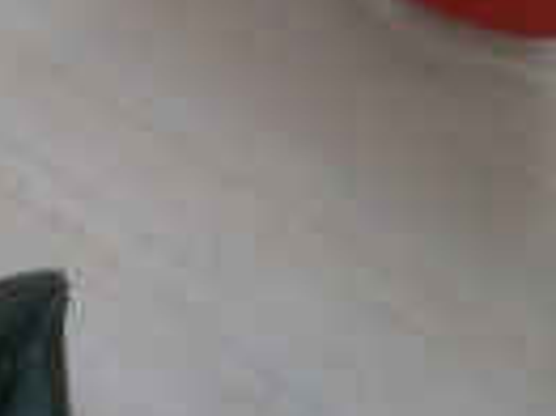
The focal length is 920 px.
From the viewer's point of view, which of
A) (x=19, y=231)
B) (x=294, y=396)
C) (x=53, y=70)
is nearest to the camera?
(x=294, y=396)

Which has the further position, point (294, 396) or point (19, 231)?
point (19, 231)

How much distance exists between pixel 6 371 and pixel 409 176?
11.5 centimetres

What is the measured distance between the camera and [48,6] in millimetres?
210

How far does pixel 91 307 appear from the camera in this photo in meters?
0.165

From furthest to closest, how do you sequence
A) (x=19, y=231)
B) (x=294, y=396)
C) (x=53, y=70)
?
(x=53, y=70) → (x=19, y=231) → (x=294, y=396)

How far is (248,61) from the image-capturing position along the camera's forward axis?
199mm

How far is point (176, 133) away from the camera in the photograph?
7.41 inches

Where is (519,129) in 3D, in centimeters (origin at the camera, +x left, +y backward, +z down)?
(-4.8, -18.7, -1.6)

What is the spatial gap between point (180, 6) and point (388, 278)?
82 millimetres

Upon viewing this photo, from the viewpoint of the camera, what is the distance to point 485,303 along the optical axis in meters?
0.164

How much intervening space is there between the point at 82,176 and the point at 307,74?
2.04 inches

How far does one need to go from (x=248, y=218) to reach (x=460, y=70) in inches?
2.26

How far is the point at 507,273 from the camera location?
16.8 centimetres

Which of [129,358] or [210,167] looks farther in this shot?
[210,167]

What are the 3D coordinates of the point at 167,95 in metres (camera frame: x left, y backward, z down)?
(0.023, -0.194, -0.023)

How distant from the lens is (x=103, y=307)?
16.5 centimetres

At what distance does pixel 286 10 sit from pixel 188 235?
6.2cm

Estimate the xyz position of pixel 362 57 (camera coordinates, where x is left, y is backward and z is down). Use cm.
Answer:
(-1.8, -19.9, -3.2)

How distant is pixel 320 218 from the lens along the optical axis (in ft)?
0.577

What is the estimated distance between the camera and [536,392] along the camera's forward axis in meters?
0.154

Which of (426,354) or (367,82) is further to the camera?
(367,82)

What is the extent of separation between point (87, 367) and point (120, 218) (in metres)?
0.032
